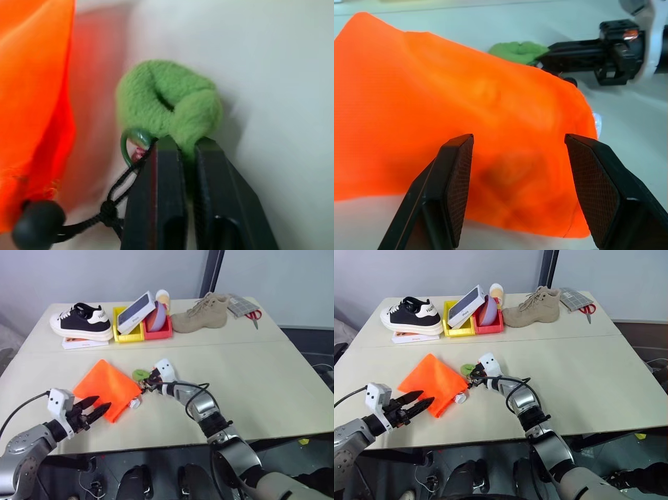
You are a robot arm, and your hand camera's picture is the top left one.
### From the camera's point of view, which is nearer: point column 206, row 162 or point column 245, row 108?
point column 206, row 162

### I want to know how far the green disc at column 170, row 105 is from the camera. A rough figure will do.
approx. 105 millimeters

### What's the camera depth reading for point column 305, row 206? A rough figure will do.
approx. 88 millimeters

### How far is point column 157, row 70 from where the picture was taken? A rough figure will do.
approx. 111 millimeters

### What is the distance between the camera and point column 99, row 178? A rough figure will do.
approx. 105 millimeters

### In three-dimensional space, how far apart are point column 191, row 158 and the green disc at column 170, row 105? A rough figure will do.
approx. 30 millimeters

